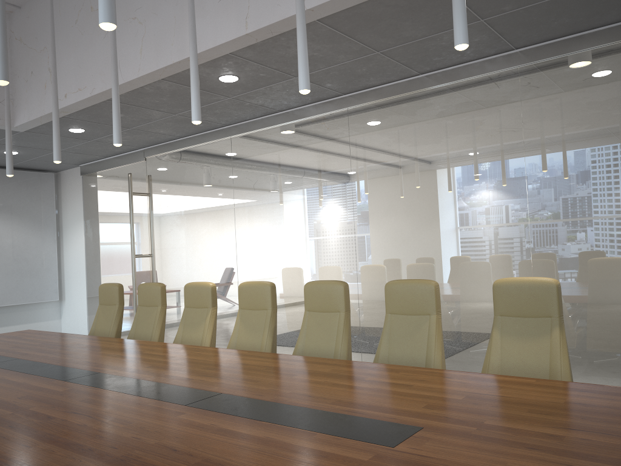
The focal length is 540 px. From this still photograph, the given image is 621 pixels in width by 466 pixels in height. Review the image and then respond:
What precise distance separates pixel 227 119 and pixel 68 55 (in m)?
2.06

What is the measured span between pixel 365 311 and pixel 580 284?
7.67 ft

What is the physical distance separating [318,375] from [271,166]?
4.33 m

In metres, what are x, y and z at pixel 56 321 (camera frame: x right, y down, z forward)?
(-4.99, 1.73, 10.57)

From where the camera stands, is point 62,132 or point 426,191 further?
point 62,132

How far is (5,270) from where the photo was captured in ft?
31.7

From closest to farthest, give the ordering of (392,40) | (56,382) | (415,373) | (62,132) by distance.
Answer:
(415,373) < (56,382) < (392,40) < (62,132)

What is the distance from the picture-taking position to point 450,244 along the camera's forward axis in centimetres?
568

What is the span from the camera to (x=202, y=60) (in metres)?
5.04

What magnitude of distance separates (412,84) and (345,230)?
6.05 ft

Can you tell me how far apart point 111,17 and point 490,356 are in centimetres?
301

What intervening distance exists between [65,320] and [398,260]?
7.47 meters

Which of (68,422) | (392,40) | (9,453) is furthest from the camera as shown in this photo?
(392,40)

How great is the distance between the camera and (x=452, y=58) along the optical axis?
5373mm

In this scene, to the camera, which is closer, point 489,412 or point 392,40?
point 489,412

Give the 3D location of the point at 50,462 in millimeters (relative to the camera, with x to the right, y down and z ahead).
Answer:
(-1007, 885, 2078)

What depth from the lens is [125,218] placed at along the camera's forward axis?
925 cm

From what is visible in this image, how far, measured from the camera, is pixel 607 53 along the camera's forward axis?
4779 millimetres

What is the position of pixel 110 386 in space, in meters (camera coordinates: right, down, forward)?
(-1.22, 0.94, 3.28)

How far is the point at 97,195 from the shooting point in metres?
9.77

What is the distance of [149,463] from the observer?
2.01m

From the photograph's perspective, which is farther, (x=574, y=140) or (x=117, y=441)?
(x=574, y=140)

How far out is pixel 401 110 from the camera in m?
6.02
